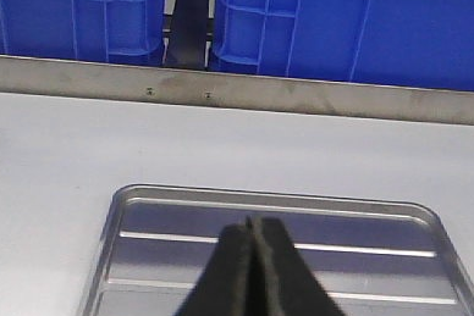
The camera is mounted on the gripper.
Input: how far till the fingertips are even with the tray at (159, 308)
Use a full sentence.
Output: The gripper's remaining advance to be level with the tray at (159, 308) is 18.6 cm.
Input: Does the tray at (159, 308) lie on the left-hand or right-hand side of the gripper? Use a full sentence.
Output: Relative to the gripper, the tray at (159, 308) is on the left.
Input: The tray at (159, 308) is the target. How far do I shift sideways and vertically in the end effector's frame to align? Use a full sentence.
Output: The sideways and vertical offset from the gripper's axis to the tray at (159, 308) is 5.2 cm left and 16.2 cm down.
